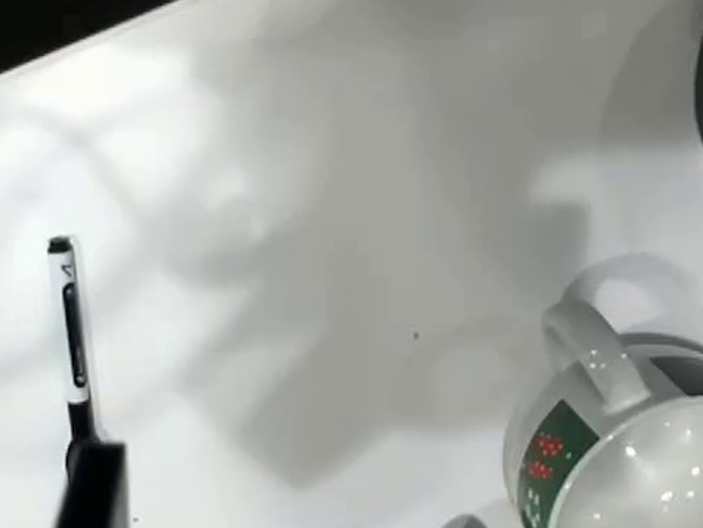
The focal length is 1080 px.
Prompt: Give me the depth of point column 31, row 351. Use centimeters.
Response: Around 47.2 cm.

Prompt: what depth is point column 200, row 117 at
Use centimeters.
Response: Around 45.8 cm.

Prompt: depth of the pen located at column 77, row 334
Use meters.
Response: About 0.472 m from the camera.

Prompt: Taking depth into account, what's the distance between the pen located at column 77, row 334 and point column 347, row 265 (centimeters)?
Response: Close to 12.4 cm.

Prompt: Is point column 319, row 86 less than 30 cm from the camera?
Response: no

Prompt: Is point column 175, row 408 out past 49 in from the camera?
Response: no

